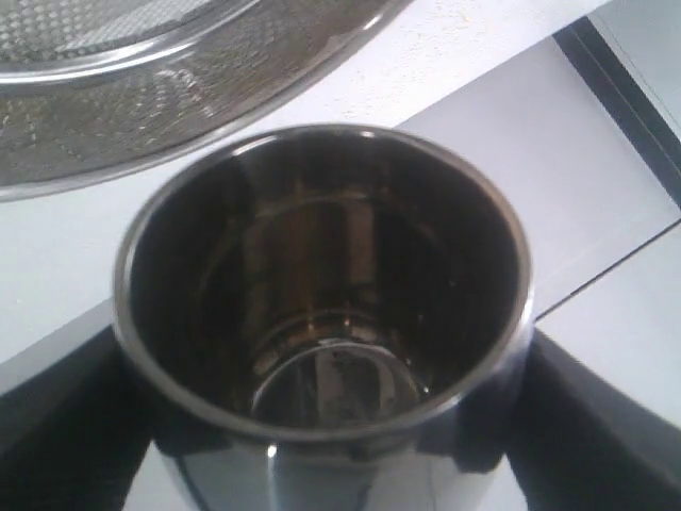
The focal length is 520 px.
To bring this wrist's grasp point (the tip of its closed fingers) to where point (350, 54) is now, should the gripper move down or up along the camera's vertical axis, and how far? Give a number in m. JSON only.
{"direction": "up", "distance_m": 0.101}

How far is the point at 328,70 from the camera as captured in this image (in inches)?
8.15

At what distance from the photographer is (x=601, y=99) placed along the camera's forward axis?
1.165 metres

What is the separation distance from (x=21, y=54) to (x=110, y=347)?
0.476 feet

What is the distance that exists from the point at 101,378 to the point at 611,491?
90 mm

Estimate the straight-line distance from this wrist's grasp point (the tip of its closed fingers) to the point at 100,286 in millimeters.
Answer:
414

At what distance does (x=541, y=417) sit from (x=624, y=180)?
1187 mm

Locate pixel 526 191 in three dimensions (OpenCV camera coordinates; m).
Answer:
(0.399, -0.090, 1.123)

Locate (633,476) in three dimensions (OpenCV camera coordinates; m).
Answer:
(0.045, 0.037, 0.080)

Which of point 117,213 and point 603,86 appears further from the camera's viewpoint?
point 603,86

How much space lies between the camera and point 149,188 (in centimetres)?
35.9

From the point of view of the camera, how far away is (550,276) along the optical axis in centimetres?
109.8

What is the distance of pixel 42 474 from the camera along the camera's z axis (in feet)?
0.261

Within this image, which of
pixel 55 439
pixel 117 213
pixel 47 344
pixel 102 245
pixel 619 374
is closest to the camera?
pixel 55 439

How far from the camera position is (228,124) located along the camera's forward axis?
203 mm

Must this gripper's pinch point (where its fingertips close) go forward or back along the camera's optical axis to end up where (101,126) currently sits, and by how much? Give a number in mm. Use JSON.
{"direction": "forward", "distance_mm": 80}

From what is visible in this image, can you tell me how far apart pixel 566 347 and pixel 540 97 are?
0.542 metres

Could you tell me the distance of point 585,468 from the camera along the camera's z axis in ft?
0.311

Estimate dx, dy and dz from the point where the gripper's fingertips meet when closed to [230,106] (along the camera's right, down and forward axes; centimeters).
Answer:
(-4.2, -8.1, 8.5)

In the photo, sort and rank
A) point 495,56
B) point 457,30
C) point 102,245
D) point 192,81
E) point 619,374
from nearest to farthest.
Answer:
point 192,81 → point 102,245 → point 457,30 → point 495,56 → point 619,374

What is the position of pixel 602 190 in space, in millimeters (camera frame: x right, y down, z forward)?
(566, -92, 1134)

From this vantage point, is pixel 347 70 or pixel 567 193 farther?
pixel 567 193

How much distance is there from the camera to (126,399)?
10.7 centimetres

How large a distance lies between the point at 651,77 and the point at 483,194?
1174 mm

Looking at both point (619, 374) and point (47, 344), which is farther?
point (619, 374)

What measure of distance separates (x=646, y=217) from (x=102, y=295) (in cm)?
108.1

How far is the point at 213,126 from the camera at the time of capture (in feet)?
0.664
